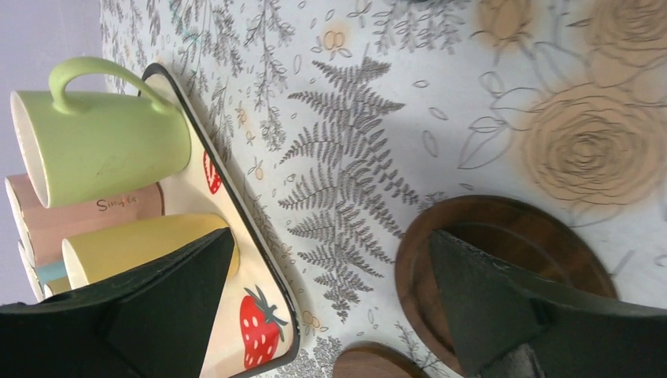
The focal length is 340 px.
the yellow cup at (x=103, y=252) side-to-side offset: Left 0.14 metres
the dark brown coaster at (x=499, y=224) L/R: Right
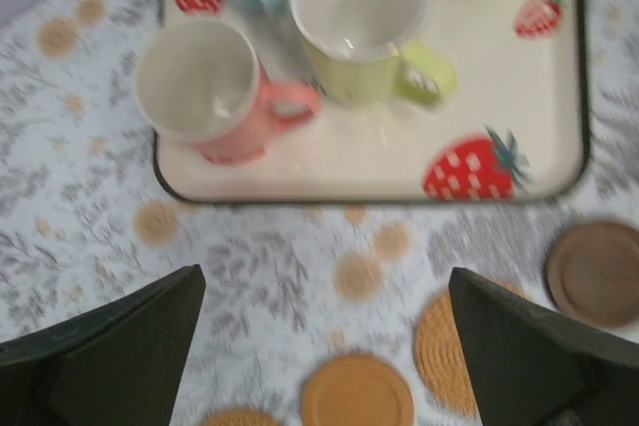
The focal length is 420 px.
the pink cup at (x=208, y=97) side-to-side offset: Left 0.08 metres
the dark brown coaster at (x=605, y=262) L/R: Right
